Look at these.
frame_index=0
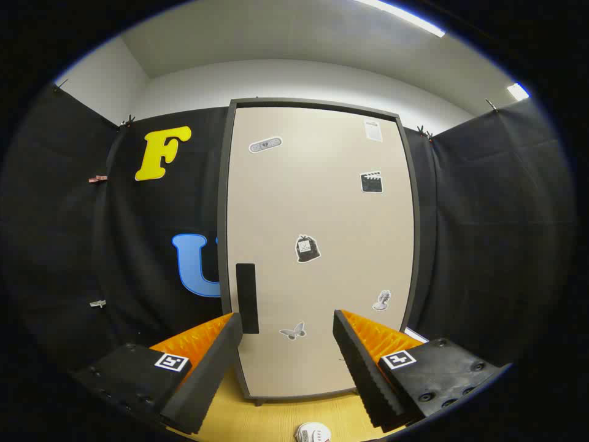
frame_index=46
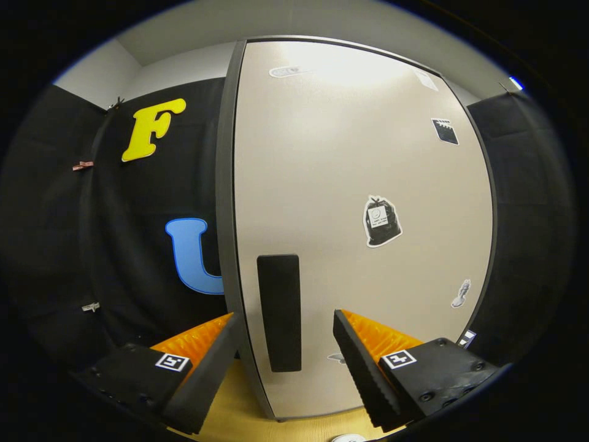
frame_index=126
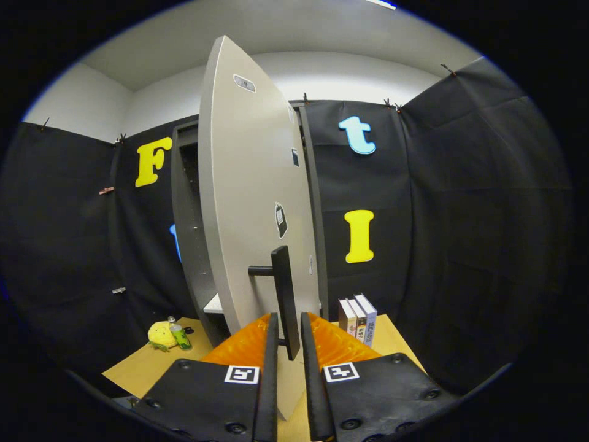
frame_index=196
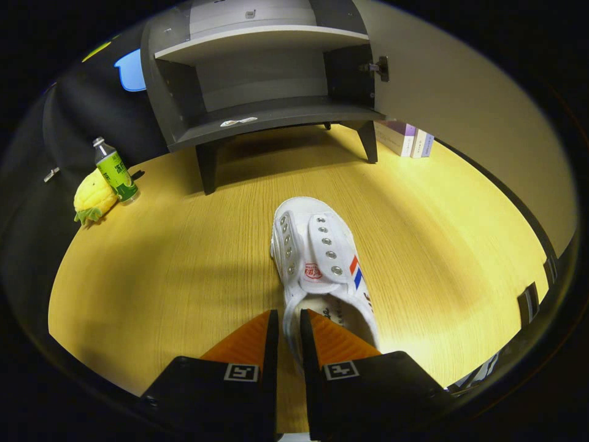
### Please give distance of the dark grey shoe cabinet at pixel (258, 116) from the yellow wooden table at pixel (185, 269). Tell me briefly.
26.7 cm

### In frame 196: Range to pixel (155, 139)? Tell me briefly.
49.2 cm or so.

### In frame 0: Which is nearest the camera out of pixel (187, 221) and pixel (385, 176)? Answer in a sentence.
Pixel (385, 176) is in front.

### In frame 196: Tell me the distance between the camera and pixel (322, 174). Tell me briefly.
Around 33.5 cm.

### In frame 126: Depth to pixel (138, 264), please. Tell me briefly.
Around 83.4 cm.

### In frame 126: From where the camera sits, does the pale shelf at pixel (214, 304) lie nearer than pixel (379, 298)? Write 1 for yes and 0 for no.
1

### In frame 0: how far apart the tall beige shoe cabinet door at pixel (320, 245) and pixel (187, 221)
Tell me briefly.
Close to 60.4 cm.

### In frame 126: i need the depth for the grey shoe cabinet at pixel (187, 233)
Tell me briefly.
51.0 cm.

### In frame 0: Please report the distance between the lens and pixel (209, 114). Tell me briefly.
Maybe 74.3 cm.

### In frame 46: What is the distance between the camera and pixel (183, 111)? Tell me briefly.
55.2 cm, roughly.

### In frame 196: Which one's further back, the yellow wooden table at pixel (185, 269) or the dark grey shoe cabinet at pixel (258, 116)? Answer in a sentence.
I think the dark grey shoe cabinet.

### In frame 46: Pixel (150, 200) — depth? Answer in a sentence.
Pixel (150, 200) sits about 56.0 cm away.

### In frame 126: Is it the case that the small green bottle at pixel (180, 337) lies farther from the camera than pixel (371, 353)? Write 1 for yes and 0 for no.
1

